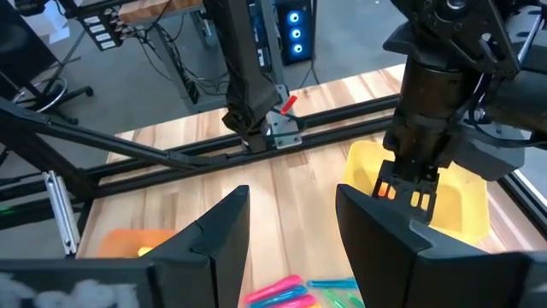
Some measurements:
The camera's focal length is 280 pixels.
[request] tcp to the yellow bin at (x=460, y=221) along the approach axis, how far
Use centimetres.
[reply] 25.0
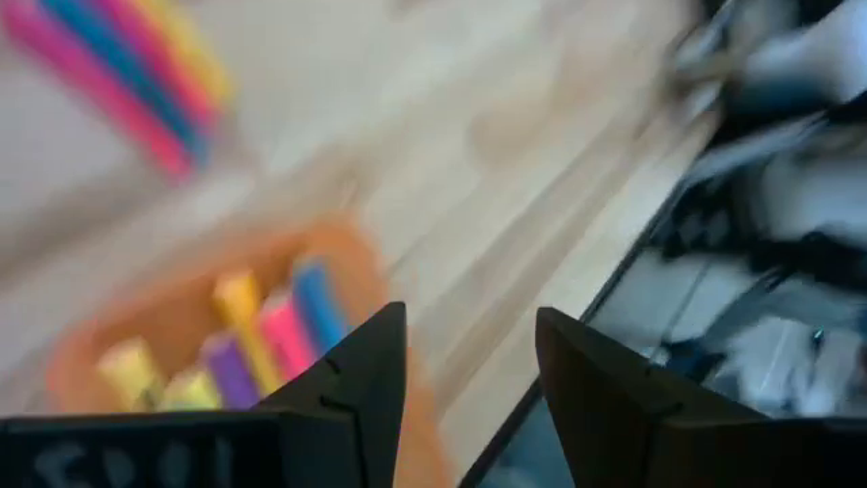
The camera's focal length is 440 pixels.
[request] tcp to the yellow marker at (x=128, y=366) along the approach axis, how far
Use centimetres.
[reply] 6.2
